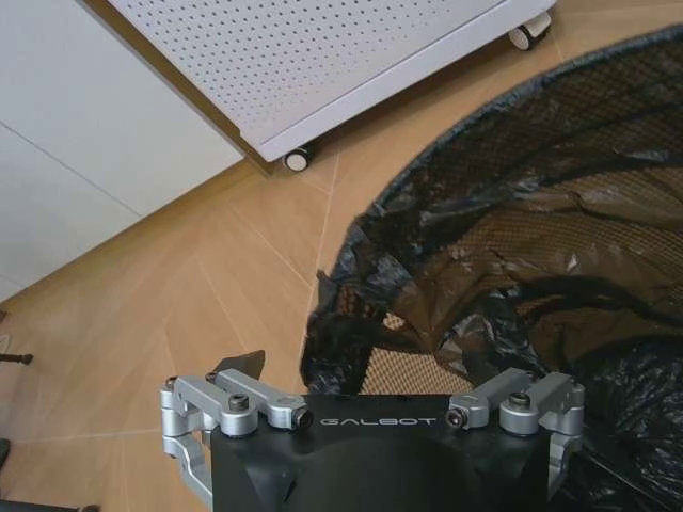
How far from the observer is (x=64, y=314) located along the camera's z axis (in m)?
1.323

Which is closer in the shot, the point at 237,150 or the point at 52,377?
the point at 237,150

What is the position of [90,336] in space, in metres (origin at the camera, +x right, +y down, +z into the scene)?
(-0.661, 0.189, 1.087)

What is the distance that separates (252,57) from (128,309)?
2.252ft

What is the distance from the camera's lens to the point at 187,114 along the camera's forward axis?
809 millimetres

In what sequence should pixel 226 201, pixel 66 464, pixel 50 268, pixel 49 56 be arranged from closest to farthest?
pixel 49 56 → pixel 66 464 → pixel 226 201 → pixel 50 268

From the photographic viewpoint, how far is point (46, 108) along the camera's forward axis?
2.729 ft

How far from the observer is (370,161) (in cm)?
73.1

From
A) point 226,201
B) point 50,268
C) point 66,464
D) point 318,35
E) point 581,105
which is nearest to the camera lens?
point 581,105

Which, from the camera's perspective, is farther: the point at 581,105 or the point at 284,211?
the point at 284,211

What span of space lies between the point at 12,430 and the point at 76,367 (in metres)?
0.253

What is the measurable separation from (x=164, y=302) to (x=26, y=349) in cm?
81.4

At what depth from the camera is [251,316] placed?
0.696 m

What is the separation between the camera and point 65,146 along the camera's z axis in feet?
3.002

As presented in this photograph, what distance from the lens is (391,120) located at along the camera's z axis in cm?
76.5

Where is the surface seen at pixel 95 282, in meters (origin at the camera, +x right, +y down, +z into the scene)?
(-0.770, 0.056, 1.294)

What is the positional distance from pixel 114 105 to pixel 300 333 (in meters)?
0.598

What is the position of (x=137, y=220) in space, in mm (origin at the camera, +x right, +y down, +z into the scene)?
(-553, -118, 1119)

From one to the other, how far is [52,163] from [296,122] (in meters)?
0.625

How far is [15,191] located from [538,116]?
128.2cm

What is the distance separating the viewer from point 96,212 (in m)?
1.104

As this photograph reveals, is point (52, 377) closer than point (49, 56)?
No

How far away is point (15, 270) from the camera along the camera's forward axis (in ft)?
4.647
